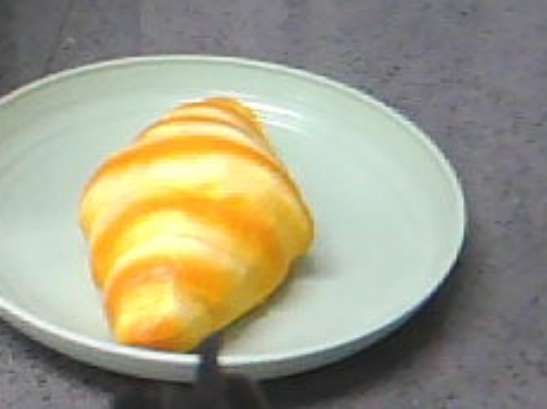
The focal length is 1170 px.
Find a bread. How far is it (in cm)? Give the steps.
Position in the image: (191, 217)
Edges: (97, 284), (281, 165)
Size in pixels = sqrt((281 - 97)^2 + (284 - 165)^2) = 219 px
Physical size ≈ 7.5 cm
Distance from the camera = focal length * physical size / size in pixels = 1170 * 7.5 / 219 = 40.1 cm
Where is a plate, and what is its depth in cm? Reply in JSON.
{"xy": [376, 181], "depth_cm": 46.5}
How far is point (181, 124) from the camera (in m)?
0.42
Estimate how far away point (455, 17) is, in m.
0.62
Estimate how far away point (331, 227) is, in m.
0.45
